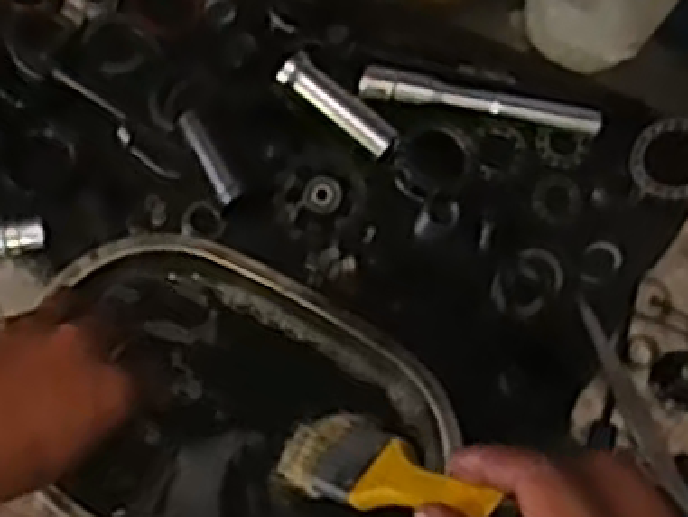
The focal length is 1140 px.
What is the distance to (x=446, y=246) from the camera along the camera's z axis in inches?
23.90

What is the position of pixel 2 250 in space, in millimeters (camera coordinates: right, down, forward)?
(-172, -5, 560)

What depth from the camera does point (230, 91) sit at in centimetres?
61.6

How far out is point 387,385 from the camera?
1.875 feet

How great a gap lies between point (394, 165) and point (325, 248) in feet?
0.18

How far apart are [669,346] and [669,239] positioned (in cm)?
5.6

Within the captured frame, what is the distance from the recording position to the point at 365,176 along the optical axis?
606 mm

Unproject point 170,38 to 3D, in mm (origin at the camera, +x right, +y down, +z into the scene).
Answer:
(-95, -118, 621)

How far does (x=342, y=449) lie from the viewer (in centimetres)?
51.3

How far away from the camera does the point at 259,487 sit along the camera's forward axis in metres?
0.55

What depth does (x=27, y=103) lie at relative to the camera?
0.59 metres

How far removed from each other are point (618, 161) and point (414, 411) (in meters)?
0.18

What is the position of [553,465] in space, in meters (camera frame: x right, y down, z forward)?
(0.069, 0.070, 0.392)

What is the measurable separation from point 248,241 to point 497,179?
134 mm

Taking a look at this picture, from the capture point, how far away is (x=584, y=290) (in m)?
0.61

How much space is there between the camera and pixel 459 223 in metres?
0.61
